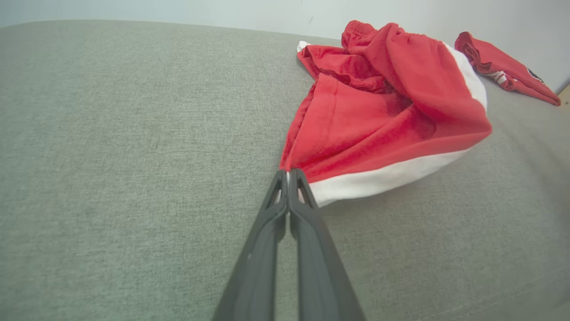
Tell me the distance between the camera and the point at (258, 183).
about 15.7 centimetres
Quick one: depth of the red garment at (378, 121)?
about 18.7 centimetres
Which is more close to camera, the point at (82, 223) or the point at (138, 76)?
the point at (82, 223)
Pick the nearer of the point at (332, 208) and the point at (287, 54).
the point at (332, 208)
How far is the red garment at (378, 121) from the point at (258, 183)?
about 11.8 centimetres
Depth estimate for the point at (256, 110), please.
about 20.3 centimetres
